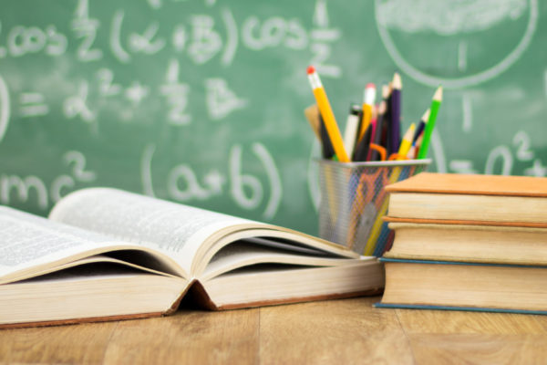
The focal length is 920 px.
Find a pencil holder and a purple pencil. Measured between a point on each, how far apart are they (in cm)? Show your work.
Pencil holder: pixel (360, 202), depth ≈ 84.2 cm
Purple pencil: pixel (396, 114), depth ≈ 85.6 cm
Gap in the image plane ≈ 8.8 cm
Depth gap = 85.6 - 84.2 = 1.4 cm
Total distance = √(gap in the image plane² + depth gap²) = √(8.8² + 1.4²) = 8.9 cm
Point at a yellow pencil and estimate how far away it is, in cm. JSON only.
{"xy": [327, 115], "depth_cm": 83.3}
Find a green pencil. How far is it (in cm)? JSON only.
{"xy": [430, 123], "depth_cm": 86.0}
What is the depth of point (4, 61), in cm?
105.0
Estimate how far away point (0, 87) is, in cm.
105.1
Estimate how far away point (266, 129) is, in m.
1.053
